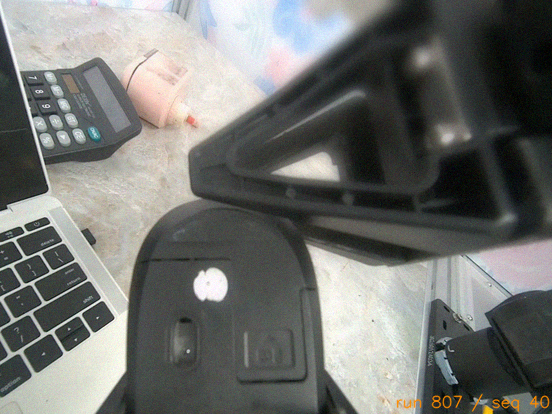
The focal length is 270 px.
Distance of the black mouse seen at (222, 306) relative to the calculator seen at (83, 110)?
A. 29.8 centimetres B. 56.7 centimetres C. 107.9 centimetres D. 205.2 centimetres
A
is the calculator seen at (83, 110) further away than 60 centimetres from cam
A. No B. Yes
A
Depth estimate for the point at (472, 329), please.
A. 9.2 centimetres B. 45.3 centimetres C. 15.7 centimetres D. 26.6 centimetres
B
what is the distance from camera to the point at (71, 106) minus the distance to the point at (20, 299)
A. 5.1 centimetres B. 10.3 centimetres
B
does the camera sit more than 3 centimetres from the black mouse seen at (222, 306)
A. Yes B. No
A
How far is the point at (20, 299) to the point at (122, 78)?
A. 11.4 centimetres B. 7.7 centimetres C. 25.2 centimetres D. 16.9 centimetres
C
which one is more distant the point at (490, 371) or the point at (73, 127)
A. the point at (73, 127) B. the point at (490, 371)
B
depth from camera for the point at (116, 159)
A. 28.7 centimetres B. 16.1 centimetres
A
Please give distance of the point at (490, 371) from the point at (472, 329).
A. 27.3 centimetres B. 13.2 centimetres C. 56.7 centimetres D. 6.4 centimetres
B
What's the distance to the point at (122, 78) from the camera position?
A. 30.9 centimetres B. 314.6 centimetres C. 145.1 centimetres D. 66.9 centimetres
A
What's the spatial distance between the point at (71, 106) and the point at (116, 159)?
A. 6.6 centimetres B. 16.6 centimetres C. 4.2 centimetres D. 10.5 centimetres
A
